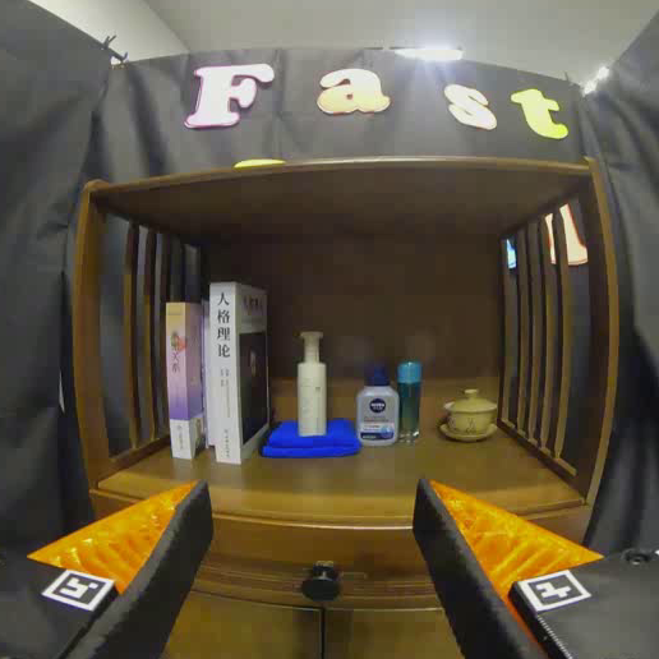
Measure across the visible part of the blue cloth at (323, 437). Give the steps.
True size ≈ 12.2 cm
Edges: (268, 437), (356, 437)
Size in the image = 356 - 268 = 88 px
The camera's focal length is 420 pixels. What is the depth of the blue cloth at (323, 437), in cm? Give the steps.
Depth = focal length · true size / size in the image = 420 · 12.2 / 88 = 58.2 cm
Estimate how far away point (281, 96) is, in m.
1.242
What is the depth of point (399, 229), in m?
0.629
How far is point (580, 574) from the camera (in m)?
0.062
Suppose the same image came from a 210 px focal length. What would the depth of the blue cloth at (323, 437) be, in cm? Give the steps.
Depth = focal length · true size / size in the image = 210 · 12.2 / 88 = 29.1 cm
